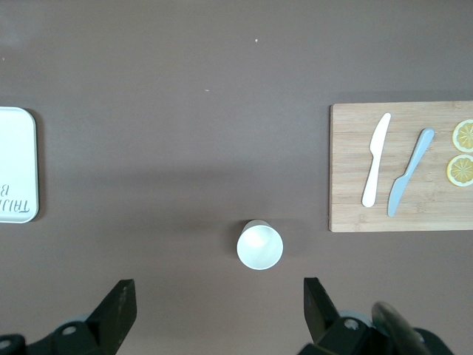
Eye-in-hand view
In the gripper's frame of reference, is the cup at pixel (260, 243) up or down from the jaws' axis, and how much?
down by 0.106 m
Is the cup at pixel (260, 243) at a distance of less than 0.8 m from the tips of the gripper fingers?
yes
